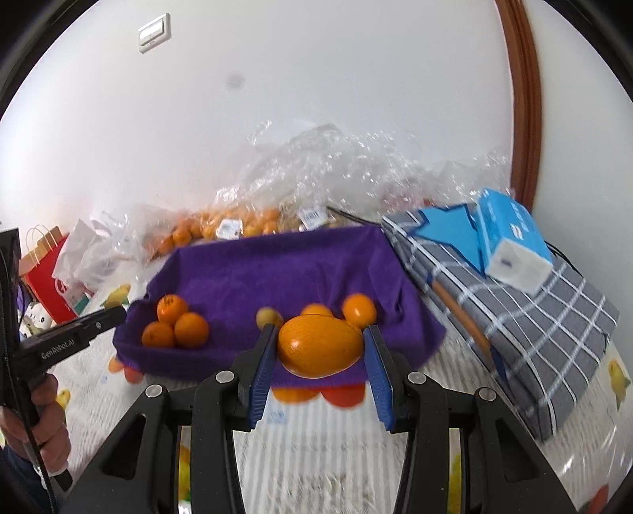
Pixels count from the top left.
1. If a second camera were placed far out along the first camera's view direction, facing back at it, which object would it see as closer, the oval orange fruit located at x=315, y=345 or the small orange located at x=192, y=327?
the small orange
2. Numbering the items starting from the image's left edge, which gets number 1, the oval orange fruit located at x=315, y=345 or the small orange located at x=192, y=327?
the small orange
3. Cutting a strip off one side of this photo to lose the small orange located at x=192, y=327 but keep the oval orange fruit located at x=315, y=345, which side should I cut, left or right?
left
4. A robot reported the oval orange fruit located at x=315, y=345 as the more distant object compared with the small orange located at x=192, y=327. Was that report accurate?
no
